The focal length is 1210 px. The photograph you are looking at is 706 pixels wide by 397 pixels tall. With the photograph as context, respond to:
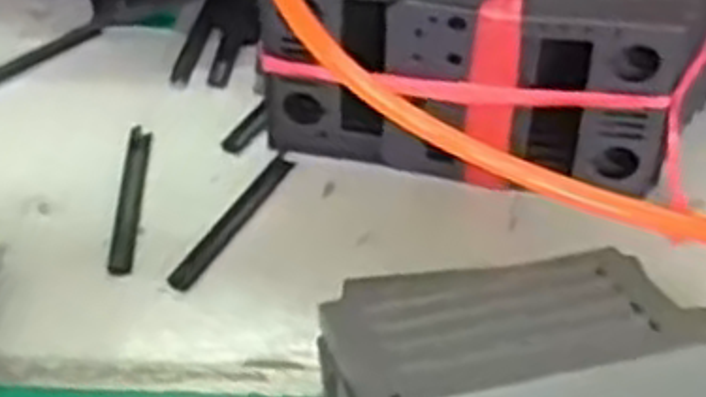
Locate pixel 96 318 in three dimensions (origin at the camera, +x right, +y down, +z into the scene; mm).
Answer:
(-163, 77, 768)

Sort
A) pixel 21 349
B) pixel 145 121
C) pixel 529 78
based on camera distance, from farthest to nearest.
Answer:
pixel 145 121 → pixel 529 78 → pixel 21 349

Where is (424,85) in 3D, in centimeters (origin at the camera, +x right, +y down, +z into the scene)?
(4.9, -7.8, 83.0)

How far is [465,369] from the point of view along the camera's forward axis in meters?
0.601

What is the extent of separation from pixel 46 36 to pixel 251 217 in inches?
11.23

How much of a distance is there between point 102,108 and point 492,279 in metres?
0.379

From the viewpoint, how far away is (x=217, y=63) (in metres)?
0.976

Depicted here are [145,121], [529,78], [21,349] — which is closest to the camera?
[21,349]

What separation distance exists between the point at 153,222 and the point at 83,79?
183 mm

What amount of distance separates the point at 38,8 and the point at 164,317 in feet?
1.241

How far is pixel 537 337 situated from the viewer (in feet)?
2.052

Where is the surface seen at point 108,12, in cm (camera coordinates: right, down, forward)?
(-20.2, -15.4, 98.4)

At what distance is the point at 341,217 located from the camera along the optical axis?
0.849 m

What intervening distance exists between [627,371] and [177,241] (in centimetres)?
34.5

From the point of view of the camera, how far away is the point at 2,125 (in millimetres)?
926

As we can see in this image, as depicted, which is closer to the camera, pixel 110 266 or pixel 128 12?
pixel 110 266

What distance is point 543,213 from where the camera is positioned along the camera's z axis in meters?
0.850

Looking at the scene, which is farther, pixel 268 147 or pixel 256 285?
pixel 268 147

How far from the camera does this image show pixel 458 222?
84.6cm

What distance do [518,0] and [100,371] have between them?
13.89 inches

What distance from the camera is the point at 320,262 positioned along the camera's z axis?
82.1 centimetres

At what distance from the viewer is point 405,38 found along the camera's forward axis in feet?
2.650
